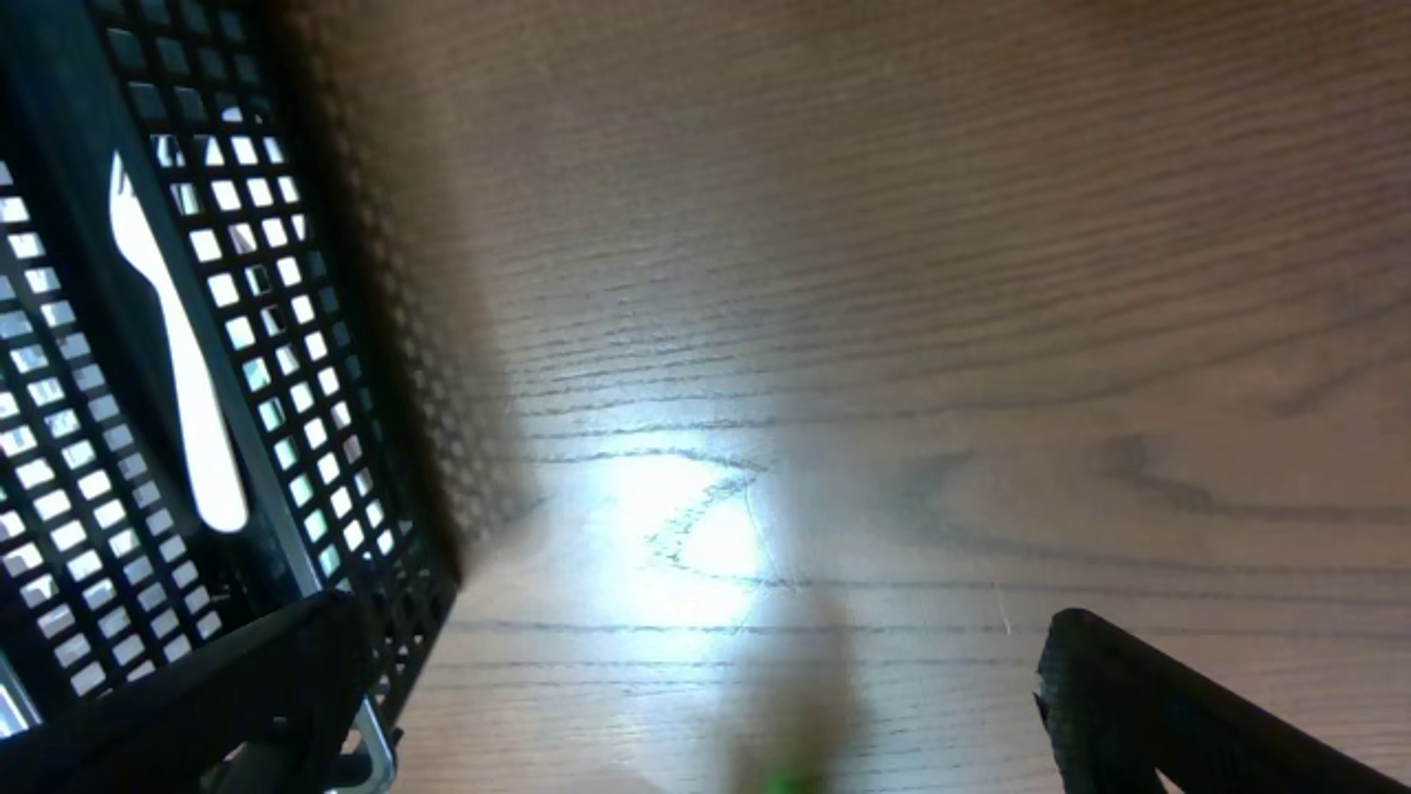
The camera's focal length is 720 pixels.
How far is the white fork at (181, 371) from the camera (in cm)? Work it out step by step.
Real size ≈ 14.9 cm
Edge pixels: (115, 153), (230, 531)
Size in pixels = sqrt((230 - 115)^2 + (531 - 153)^2) = 395 px
Distance from the camera = focal length * real size / size in pixels = 720 * 14.9 / 395 = 27.2 cm
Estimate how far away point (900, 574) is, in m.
0.275
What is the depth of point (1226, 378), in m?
0.235
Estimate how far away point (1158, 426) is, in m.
0.243
